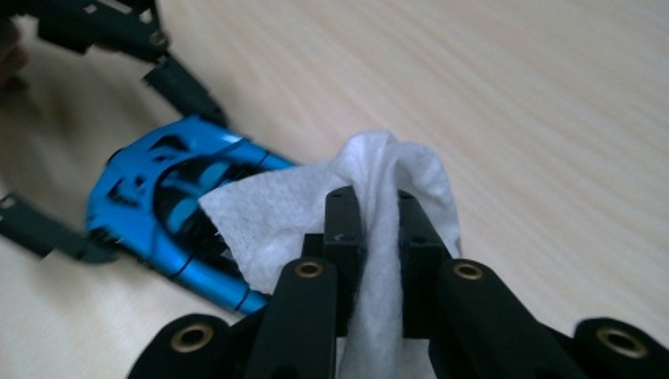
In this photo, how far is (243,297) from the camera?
0.104m

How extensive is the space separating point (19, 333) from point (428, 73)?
0.231m

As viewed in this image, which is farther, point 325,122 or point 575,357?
point 325,122

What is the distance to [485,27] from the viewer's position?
0.767 ft

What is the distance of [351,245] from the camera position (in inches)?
2.91

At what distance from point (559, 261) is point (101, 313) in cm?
19.8

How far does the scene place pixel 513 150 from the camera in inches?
7.33

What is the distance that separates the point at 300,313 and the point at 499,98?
0.637 ft

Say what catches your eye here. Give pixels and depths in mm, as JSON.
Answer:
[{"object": "bunched white wipe", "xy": [379, 169], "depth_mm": 99}]

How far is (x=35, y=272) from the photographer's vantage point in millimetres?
140

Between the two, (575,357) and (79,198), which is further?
(79,198)

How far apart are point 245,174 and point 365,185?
0.063 metres

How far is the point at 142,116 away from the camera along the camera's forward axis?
18.0cm

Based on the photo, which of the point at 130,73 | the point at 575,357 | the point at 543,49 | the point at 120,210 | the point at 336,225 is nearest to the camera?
the point at 575,357

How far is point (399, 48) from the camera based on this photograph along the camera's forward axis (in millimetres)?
218

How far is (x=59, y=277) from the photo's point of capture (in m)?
0.140

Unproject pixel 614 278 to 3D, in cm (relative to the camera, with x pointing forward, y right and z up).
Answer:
(15.6, 12.8, -4.1)

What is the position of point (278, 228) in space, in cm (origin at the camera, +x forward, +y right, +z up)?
(10.5, -1.7, -1.2)
